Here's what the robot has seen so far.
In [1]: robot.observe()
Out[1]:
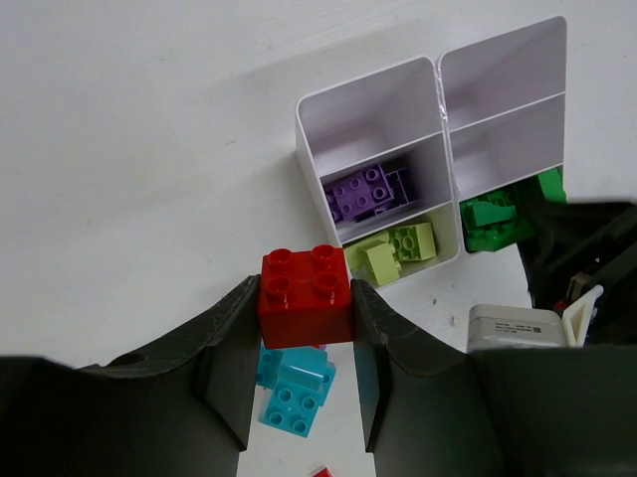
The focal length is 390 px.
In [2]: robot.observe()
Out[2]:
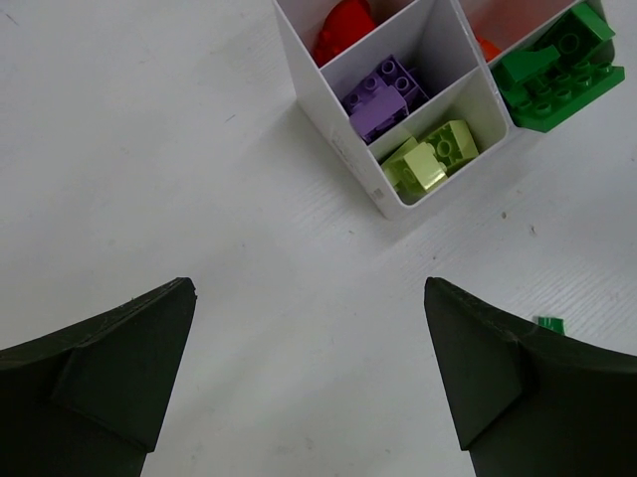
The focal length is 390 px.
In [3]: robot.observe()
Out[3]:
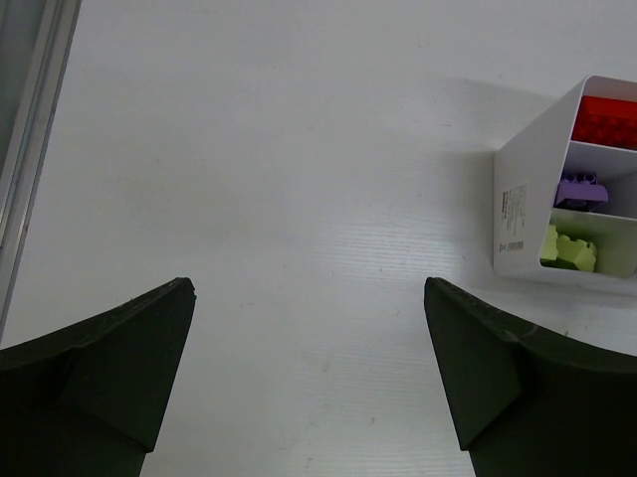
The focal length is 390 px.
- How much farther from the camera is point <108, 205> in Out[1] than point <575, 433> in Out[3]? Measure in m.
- 0.299m
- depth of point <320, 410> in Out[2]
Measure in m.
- 0.320m
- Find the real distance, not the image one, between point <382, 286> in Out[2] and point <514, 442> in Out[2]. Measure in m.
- 0.247m
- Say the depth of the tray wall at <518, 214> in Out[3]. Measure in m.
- 0.366m
